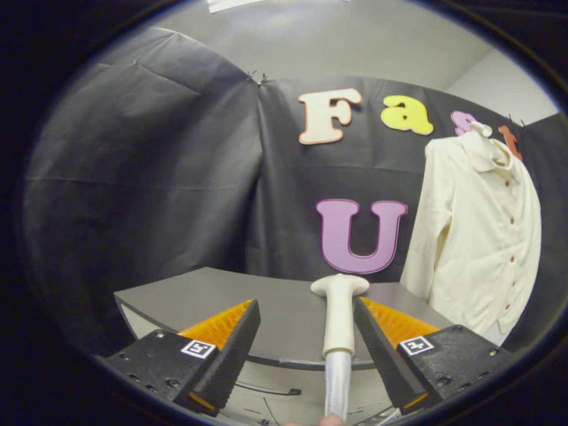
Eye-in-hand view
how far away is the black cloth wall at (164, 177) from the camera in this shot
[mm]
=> 416
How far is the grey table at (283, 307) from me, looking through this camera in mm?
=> 268
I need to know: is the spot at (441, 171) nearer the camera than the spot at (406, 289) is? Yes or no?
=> yes
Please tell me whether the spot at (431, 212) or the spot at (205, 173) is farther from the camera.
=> spot at (205, 173)
